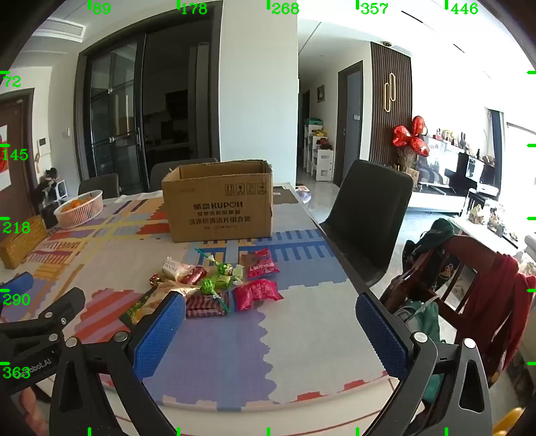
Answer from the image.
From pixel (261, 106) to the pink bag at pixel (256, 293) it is 57.8 inches.
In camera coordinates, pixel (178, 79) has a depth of 101.0 inches.
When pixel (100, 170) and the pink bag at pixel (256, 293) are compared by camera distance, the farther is pixel (100, 170).
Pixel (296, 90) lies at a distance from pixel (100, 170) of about 79.1 inches.
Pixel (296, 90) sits 50.9 inches from the camera.
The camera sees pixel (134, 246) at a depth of 16.8 inches.
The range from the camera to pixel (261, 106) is 52.8 inches.
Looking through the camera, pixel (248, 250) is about 16.8 inches away.
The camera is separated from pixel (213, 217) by 16.7 inches.
